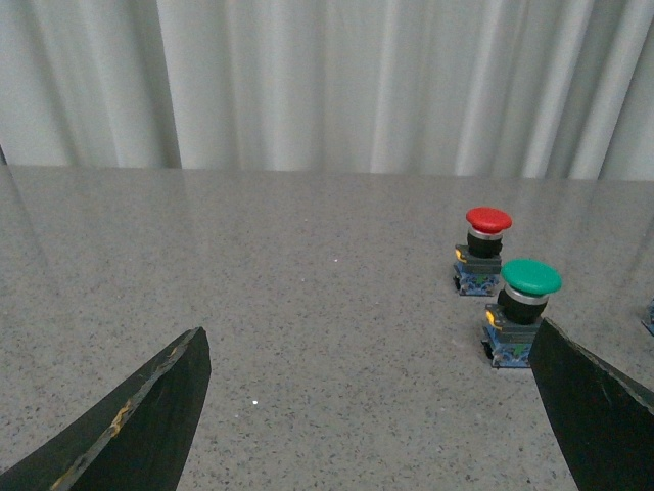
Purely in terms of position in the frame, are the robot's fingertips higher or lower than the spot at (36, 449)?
higher
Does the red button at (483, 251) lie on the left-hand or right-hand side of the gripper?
right
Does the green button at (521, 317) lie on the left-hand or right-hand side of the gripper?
right
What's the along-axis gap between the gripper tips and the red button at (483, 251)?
23.2 centimeters
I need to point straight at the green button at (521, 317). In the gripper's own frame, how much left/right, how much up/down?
right by 12.4 centimeters and down by 11.1 centimeters
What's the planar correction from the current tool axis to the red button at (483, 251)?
right by 12.9 centimeters and down by 11.2 centimeters
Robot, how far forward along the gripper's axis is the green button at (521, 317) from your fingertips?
13.9 centimeters
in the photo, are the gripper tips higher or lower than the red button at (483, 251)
lower
